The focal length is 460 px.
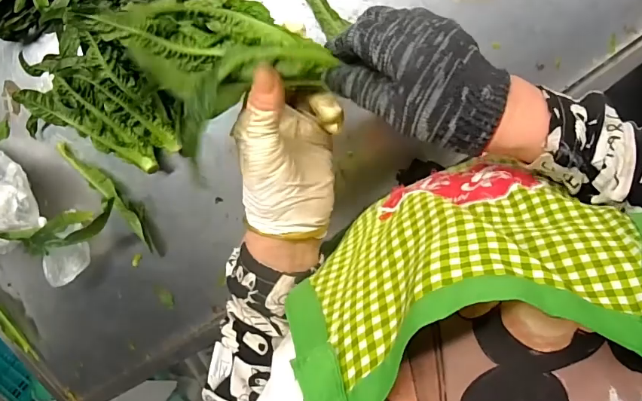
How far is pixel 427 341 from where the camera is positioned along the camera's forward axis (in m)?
0.220

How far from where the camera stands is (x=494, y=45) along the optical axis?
17.31 inches

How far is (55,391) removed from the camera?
1.879ft

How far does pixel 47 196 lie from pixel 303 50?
0.393m

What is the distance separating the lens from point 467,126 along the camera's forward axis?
28.0 cm

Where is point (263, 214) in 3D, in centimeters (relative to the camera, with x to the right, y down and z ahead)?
(-3.9, 0.9, 31.6)

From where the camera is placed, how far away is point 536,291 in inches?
6.73

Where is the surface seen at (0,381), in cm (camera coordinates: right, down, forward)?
(-99.5, 55.8, 110.4)

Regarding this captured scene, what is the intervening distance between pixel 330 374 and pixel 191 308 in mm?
355

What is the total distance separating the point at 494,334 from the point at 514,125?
13.8 centimetres

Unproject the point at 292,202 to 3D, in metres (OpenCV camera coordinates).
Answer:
(-0.019, 0.002, 0.311)

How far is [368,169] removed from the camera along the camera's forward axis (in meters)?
0.541

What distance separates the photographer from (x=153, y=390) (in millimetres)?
1024

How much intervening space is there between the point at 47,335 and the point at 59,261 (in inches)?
6.70

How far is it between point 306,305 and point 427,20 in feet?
0.651

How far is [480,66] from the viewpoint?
28.5 centimetres

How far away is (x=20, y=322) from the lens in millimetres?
544
